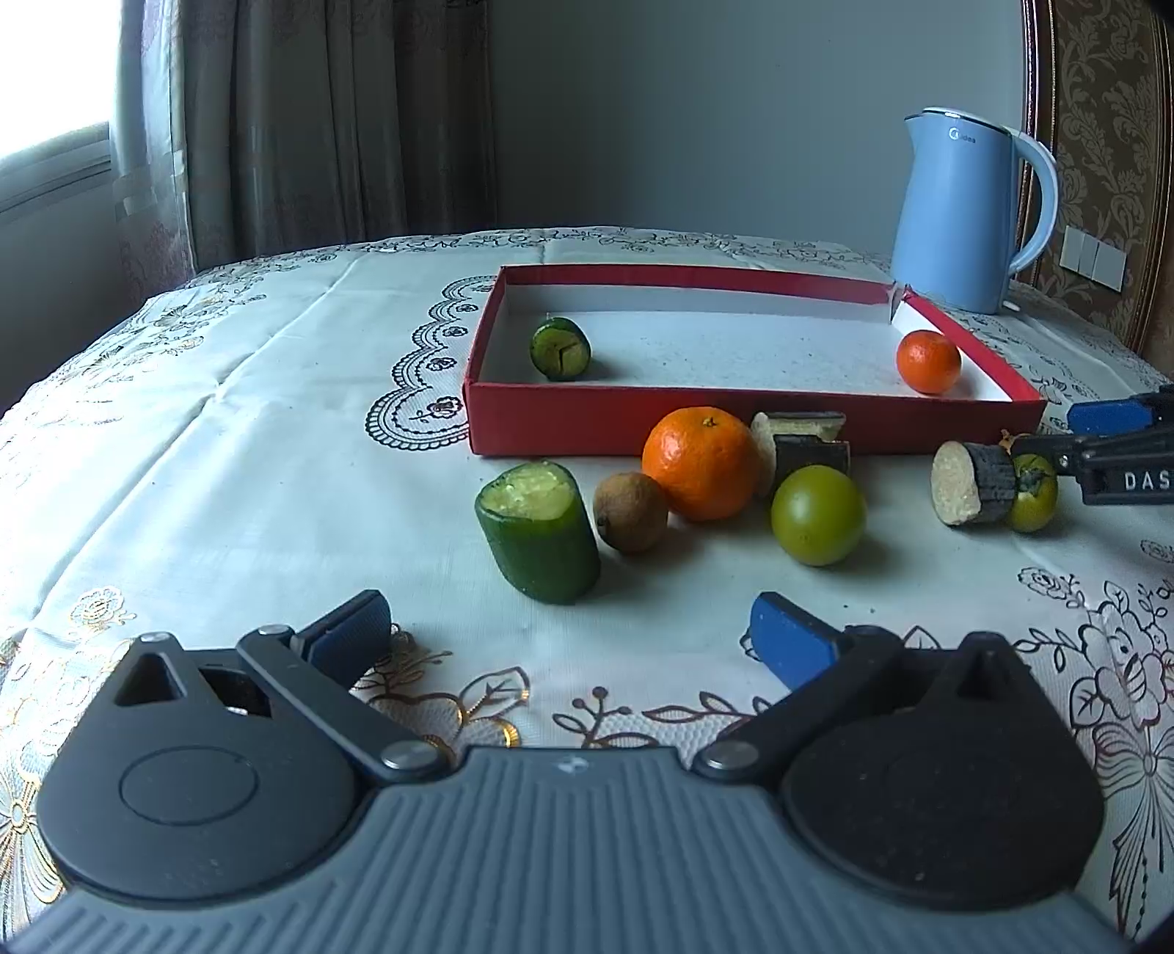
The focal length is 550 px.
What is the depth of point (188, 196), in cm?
55.6
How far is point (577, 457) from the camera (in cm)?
22.8
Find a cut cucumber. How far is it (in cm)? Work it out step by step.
Position in the image: (532, 514)
Opposite edges: (513, 468), (569, 603)
Size in the image = sqrt((569 - 513)^2 + (603 - 468)^2) = 146 px
Real size ≈ 4.4 cm
Depth = focal length * real size / size in the image = 550 * 4.4 / 146 = 16.6 cm
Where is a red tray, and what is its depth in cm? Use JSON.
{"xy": [743, 343], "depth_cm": 33.1}
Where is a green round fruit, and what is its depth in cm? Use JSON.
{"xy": [817, 511], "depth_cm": 16.2}
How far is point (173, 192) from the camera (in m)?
0.544
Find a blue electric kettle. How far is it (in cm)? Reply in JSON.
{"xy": [955, 253], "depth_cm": 45.7}
